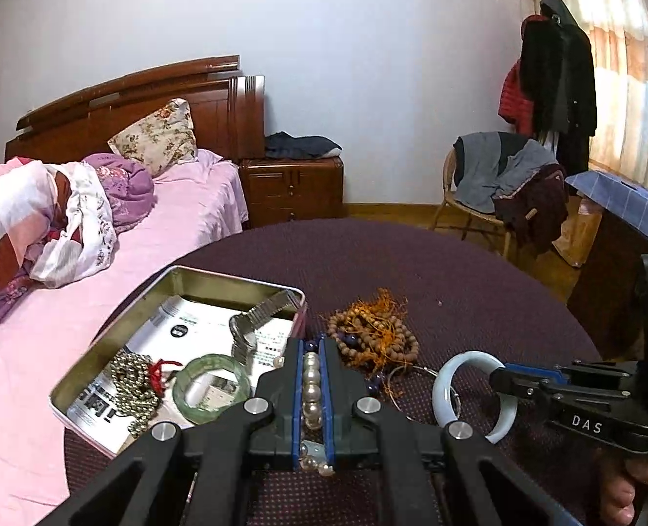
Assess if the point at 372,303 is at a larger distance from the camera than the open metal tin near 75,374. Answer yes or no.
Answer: Yes
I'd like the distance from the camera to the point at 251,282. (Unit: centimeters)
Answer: 28.0 cm
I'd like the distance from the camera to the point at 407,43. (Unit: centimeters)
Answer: 151.2 cm
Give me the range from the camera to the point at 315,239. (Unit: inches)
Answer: 17.8 in
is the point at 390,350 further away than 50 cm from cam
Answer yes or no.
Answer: No
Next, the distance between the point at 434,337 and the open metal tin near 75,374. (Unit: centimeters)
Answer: 32.8 cm
